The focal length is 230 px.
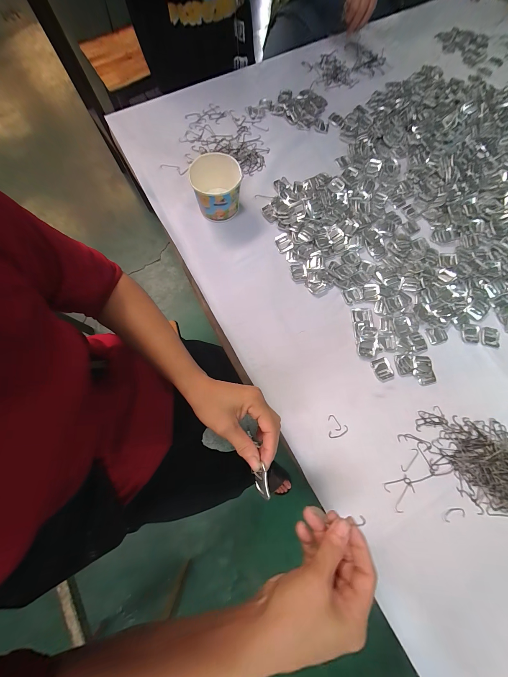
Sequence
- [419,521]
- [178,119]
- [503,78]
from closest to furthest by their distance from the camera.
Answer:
[419,521], [178,119], [503,78]

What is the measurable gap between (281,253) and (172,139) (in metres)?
0.368

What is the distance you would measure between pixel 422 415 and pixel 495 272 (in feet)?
1.051

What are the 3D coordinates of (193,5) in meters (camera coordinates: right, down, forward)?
(-0.142, -0.775, 0.542)

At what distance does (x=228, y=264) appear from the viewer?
0.445m

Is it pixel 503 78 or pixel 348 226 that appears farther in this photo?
pixel 503 78

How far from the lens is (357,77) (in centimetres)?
62.2

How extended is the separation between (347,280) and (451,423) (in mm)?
291

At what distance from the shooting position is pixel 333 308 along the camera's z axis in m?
0.430

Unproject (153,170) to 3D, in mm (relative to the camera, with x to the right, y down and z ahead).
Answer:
(-217, -362, 502)

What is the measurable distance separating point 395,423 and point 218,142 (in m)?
0.676

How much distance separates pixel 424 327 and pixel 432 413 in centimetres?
14.7

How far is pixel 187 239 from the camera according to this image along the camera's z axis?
457 millimetres

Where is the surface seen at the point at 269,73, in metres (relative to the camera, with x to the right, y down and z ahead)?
(0.041, -0.689, 0.605)

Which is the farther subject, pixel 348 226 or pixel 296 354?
pixel 348 226

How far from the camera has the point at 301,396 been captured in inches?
15.25

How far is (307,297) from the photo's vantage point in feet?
1.427

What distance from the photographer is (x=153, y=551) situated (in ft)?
3.196

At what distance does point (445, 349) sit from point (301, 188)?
1.357ft

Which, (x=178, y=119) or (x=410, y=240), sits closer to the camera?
(x=410, y=240)

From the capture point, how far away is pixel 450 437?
37.1 centimetres

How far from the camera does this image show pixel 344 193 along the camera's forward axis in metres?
0.484

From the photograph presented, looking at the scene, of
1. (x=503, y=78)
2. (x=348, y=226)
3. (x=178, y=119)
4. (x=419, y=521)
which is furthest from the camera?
(x=503, y=78)
